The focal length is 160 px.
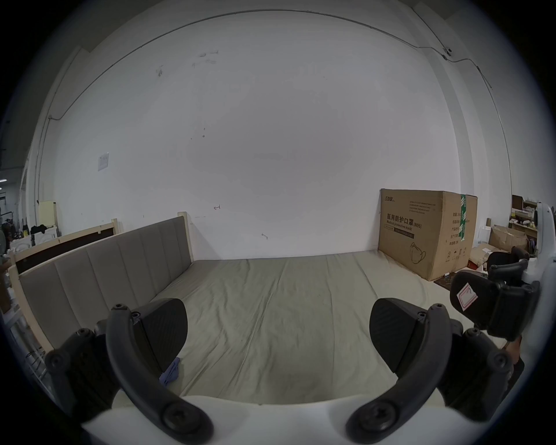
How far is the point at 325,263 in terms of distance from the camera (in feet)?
3.343

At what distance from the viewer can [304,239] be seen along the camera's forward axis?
3.841 feet

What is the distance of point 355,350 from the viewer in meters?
0.360

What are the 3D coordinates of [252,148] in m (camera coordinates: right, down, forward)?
(-0.179, -0.516, 1.047)

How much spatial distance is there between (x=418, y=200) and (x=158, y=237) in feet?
4.900

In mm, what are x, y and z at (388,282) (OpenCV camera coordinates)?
(573, 309, 695)

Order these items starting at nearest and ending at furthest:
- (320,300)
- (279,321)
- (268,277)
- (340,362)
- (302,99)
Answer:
(340,362), (279,321), (320,300), (268,277), (302,99)

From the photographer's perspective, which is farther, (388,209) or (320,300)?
(388,209)

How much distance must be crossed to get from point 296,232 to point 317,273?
0.360 meters

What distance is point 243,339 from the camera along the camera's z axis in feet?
1.460

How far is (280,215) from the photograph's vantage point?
1138 mm

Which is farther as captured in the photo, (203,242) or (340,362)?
(203,242)

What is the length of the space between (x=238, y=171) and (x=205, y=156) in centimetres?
27.9

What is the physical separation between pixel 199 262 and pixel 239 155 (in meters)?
0.828

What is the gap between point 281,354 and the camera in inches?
15.26

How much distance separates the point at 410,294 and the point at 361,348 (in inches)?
16.40

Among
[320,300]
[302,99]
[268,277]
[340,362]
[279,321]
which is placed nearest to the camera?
[340,362]

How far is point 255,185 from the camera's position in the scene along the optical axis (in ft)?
3.598

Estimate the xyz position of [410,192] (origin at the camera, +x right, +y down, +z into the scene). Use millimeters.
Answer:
(824, -190, 798)

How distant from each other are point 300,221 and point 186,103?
130.8cm

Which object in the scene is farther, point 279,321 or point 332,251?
point 332,251

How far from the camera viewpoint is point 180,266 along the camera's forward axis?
937 millimetres

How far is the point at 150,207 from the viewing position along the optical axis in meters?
1.088
